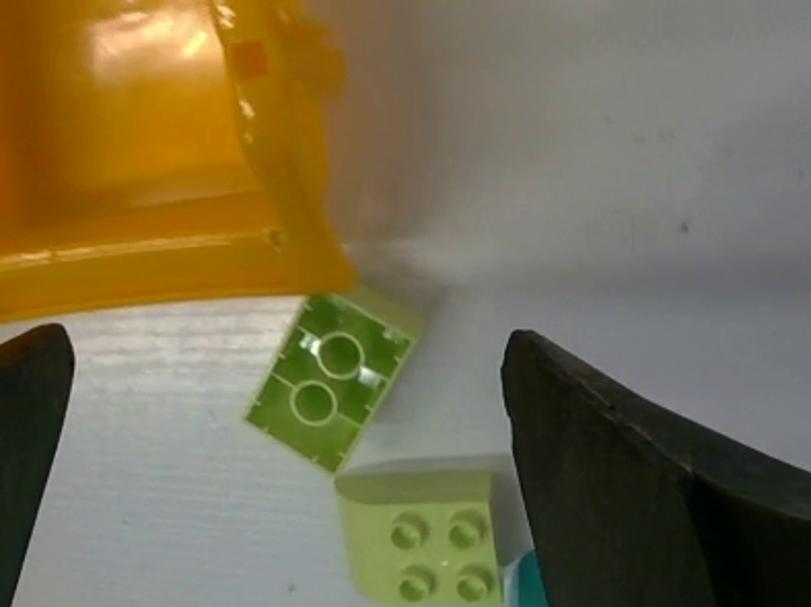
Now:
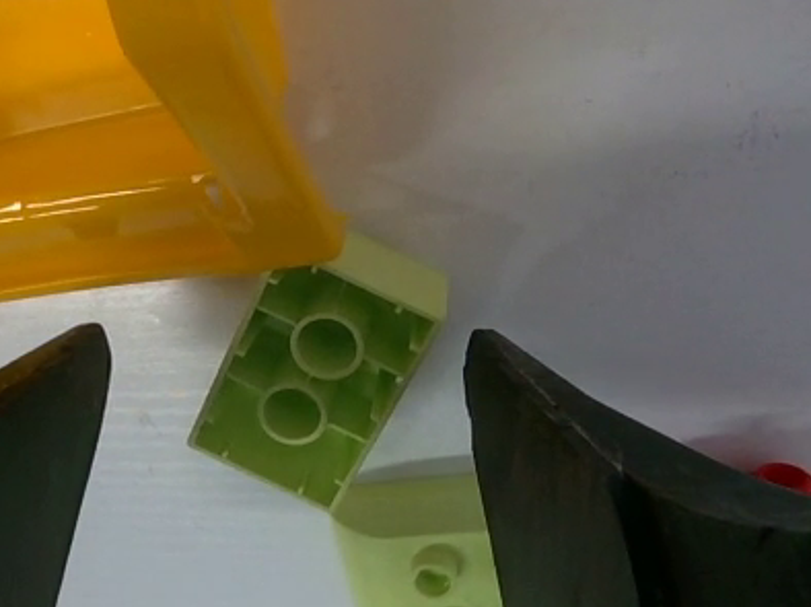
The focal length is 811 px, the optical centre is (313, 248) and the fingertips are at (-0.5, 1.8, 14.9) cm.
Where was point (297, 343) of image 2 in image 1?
[320, 352]
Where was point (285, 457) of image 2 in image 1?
[306, 434]
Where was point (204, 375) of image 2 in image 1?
[257, 371]
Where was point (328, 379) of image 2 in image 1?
[340, 379]
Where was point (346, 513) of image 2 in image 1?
[346, 486]
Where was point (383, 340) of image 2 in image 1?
[378, 353]
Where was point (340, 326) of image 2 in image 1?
[350, 341]
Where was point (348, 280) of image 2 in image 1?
[356, 309]
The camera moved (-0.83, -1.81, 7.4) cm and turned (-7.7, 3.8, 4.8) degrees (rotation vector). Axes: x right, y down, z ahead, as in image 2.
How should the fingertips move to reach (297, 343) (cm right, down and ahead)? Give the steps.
Match in image 1: (320, 352)
Lens distortion: small
With the camera's turn undone = (320, 352) rotated by (7.7, -3.8, -4.8) degrees = (270, 244)
Disparity in y = 244 - 343 = -99 px
Pixels from centre = 244 - 248 = -4 px
Depth = (focal length * move down - pixels from centre * move ahead) / disparity = (811 * (-1.81) - (-4) * 7.4) / (-99) = (-1467.91 - (-29.6)) / (-99) = -1438.31 / (-99) = 14.5 cm
Right of the camera = (x - centre x) * depth / focal length = (297 - 313) * 14.5 / 811 = -0.3 cm
Down from the camera = (y - centre y) * depth / focal length = (343 - 248) * 14.5 / 811 = 1.7 cm
Offset = (right, down, depth) - fingertips = (-0.3, 1.7, 14.5) - (-0.5, 1.8, 14.9) = (0.2, -0.1, -0.4) cm
Between the fingers? yes
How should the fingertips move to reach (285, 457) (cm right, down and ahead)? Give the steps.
Match in image 1: (306, 434)
Lens distortion: small
With the camera's turn undone = (306, 434) rotated by (7.7, -3.8, -4.8) degrees = (264, 325)
Disparity in y = 325 - 457 = -132 px
Pixels from centre = 325 - 248 = 77 px
Depth = (focal length * move down - pixels from centre * move ahead) / disparity = (811 * (-1.81) - 77 * 7.4) / (-132) = (-1467.91 - 569.8) / (-132) = -2037.71 / (-132) = 15.4 cm
Right of the camera = (x - centre x) * depth / focal length = (285 - 313) * 15.4 / 811 = -0.5 cm
Down from the camera = (y - centre y) * depth / focal length = (457 - 248) * 15.4 / 811 = 4.0 cm
Offset = (right, down, depth) - fingertips = (-0.5, 4.0, 15.4) - (-0.5, 1.8, 14.9) = (0.0, 2.2, 0.5) cm
Between the fingers? no
